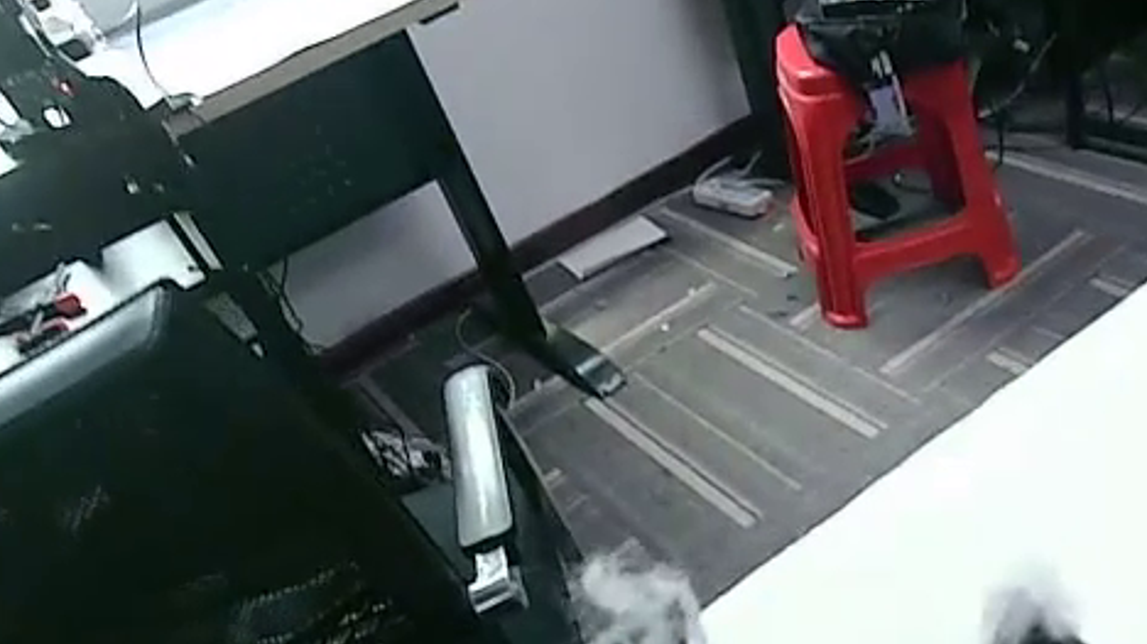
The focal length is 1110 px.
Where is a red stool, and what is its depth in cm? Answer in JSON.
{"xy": [822, 108], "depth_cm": 154.5}
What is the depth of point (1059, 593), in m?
0.394
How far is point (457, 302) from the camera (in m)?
2.006
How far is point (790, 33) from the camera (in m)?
1.634
